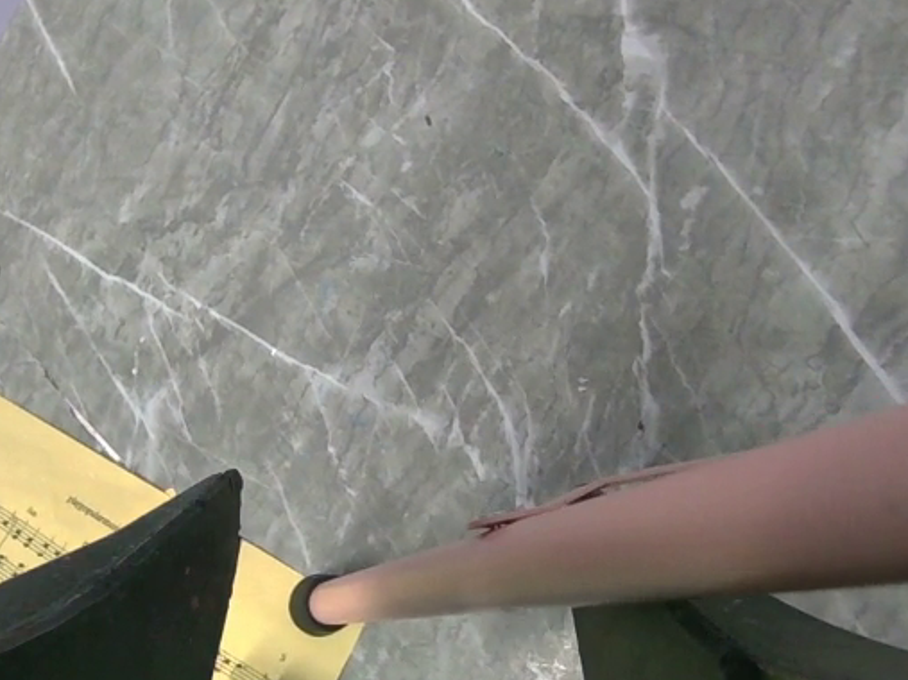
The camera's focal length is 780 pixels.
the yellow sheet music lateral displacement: 168 mm left
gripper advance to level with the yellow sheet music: 85 mm
